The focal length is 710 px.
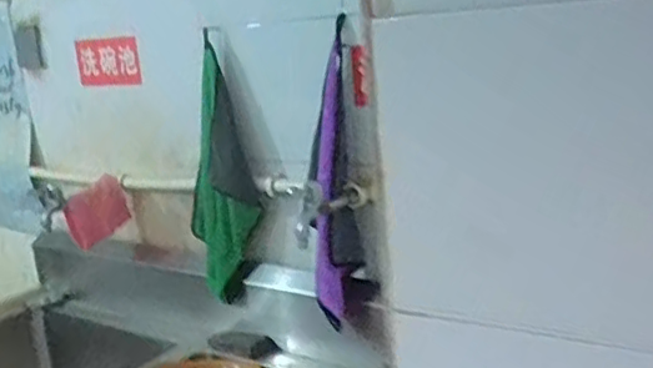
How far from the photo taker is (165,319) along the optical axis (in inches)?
54.29

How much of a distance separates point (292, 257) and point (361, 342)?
0.192m

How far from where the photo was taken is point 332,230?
1.103 metres

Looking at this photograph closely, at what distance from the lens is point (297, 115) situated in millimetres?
1193

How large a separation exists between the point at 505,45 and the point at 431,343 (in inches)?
10.12

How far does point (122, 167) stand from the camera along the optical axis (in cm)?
145.3

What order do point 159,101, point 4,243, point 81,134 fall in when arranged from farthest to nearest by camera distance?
point 4,243, point 81,134, point 159,101

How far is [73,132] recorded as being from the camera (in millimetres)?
1515

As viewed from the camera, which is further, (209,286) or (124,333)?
(124,333)

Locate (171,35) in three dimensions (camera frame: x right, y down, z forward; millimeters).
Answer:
(-276, -265, 1272)

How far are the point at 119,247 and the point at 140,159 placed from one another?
22.0cm

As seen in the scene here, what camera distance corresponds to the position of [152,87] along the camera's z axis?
134.9 centimetres

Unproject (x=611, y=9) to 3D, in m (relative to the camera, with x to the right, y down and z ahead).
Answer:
(0.188, -0.115, 0.468)

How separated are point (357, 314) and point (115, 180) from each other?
0.598 meters

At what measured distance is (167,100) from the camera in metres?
1.334

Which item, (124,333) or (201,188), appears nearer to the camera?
(201,188)

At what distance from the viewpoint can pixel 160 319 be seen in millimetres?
1386

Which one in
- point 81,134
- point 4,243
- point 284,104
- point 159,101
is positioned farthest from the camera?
point 4,243

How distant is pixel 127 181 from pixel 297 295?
45.2 cm

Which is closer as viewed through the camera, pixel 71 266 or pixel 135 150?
pixel 135 150

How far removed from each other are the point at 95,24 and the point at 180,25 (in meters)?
0.237

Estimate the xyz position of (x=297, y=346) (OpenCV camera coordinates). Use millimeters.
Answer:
(-51, 287, 1258)

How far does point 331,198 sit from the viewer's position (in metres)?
1.074
